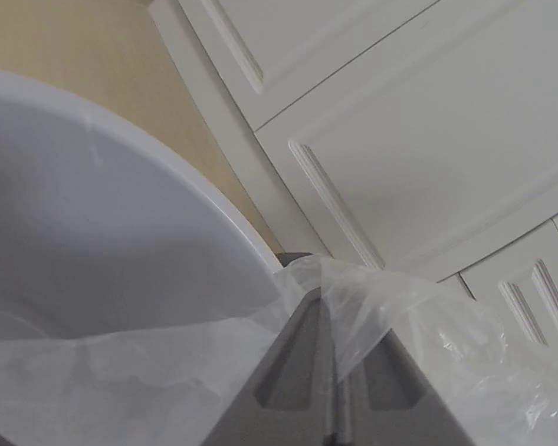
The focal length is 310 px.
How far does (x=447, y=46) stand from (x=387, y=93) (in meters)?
0.123

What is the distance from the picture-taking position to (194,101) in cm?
58.5

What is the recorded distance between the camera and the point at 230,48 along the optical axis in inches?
19.56

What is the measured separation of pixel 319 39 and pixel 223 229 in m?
0.418

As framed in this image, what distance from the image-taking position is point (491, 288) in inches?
18.07

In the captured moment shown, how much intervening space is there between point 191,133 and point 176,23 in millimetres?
250

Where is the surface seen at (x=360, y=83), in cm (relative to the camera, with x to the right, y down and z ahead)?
(12.6, -21.6, 43.2)

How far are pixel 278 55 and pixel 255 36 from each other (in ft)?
0.197

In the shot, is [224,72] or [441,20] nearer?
[441,20]

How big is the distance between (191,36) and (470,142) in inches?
22.05

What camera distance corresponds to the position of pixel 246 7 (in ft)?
1.513

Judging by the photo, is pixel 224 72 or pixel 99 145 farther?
pixel 224 72

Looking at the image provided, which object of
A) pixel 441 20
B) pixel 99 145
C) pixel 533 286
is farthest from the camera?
pixel 533 286

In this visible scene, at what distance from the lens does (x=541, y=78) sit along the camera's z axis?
0.316 m

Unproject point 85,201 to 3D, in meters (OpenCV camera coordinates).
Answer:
(-0.090, -0.006, 0.134)

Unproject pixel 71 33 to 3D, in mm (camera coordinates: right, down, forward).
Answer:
(-343, -265, 377)

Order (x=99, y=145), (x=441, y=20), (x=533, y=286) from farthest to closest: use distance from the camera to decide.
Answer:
(x=533, y=286) > (x=441, y=20) > (x=99, y=145)

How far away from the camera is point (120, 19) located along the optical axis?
0.479 metres

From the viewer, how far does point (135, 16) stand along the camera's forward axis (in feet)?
1.723

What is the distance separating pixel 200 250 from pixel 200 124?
1.564ft

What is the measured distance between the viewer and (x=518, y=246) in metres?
0.417

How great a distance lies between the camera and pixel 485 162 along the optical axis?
1.306 ft

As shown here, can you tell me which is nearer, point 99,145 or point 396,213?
point 99,145
